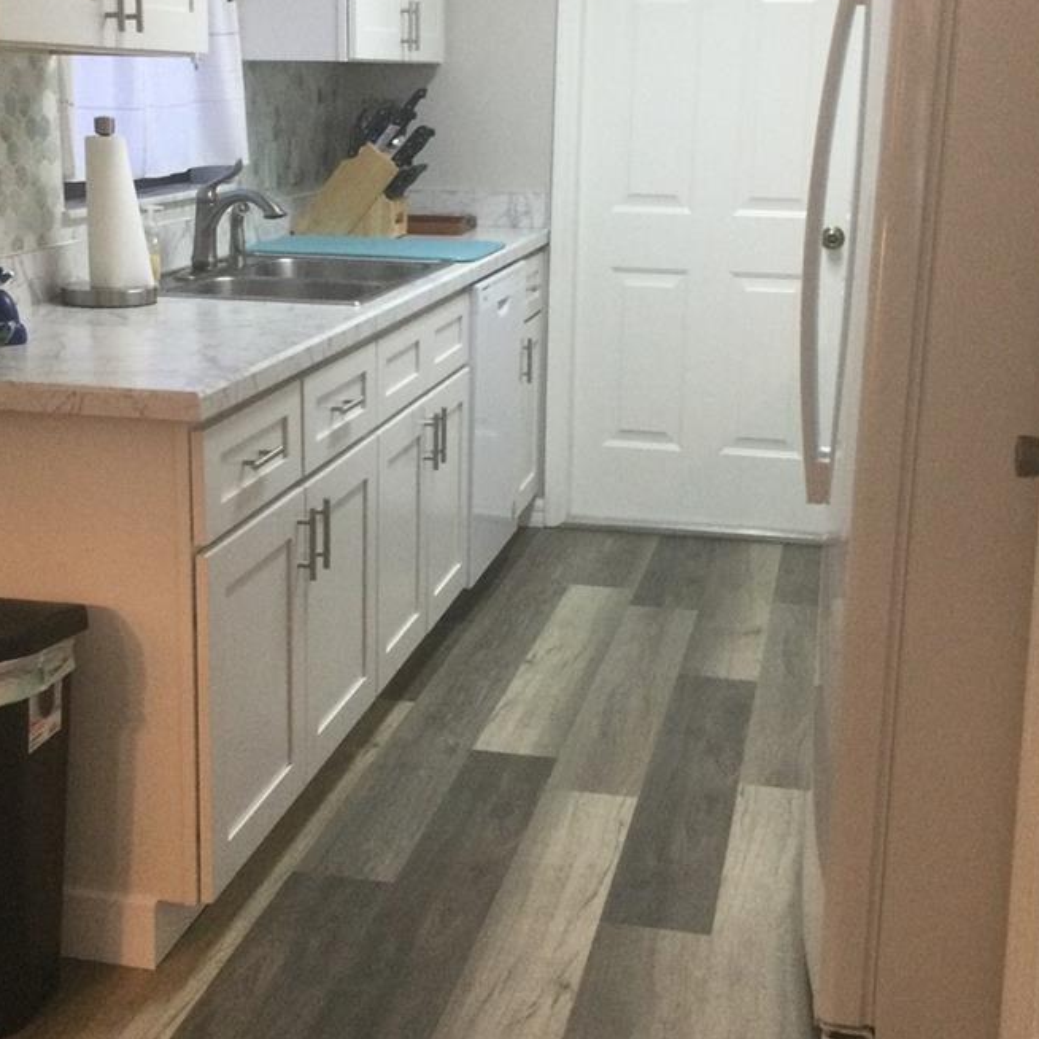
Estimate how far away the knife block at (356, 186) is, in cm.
479.3
